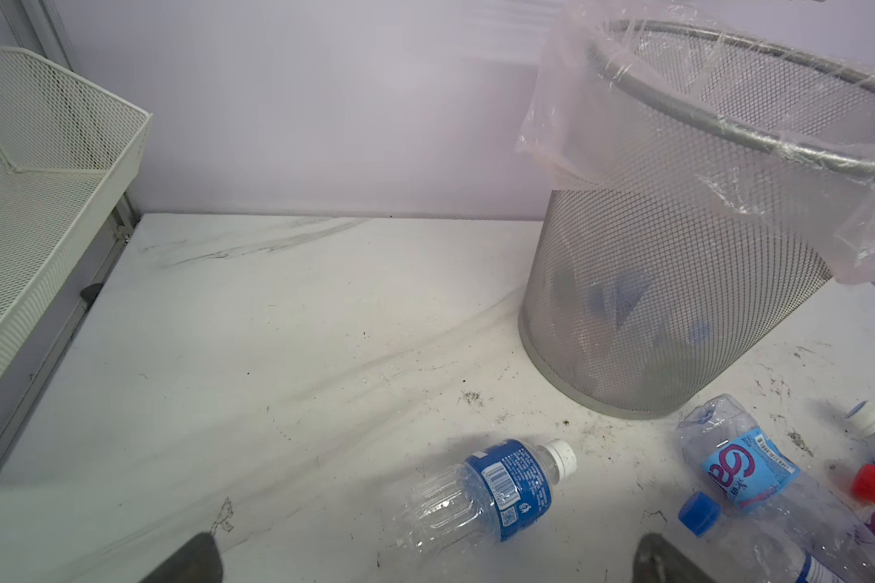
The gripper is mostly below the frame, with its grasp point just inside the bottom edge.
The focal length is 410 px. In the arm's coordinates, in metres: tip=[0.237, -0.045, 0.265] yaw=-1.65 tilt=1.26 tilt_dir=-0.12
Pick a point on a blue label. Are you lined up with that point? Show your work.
Blue label: pixel (508, 471)
Going straight down, the gripper lands: below the picture
Error right in the picture ≈ 0.083 m
Error up in the picture ≈ 0.118 m
Picture right, in the arm's axes = (cos(yaw), sin(yaw)) = (cos(-1.65), sin(-1.65)) = (-0.079, -0.997)
Picture up, in the arm's axes = (-sin(yaw), cos(yaw)) = (0.997, -0.079)
Move = error right × picture right + error up × picture up = 0.083 × (-0.079, -0.997) + 0.118 × (0.997, -0.079) = (0.111, -0.092) m
Goal = tip + move = (0.237, -0.045) + (0.111, -0.092) = (0.348, -0.137) m
Length of the move = √(0.111² + (-0.092)²) = 0.144 m
Lined up (within 0.02 m)? 0.144 ≥ 0.02, so no
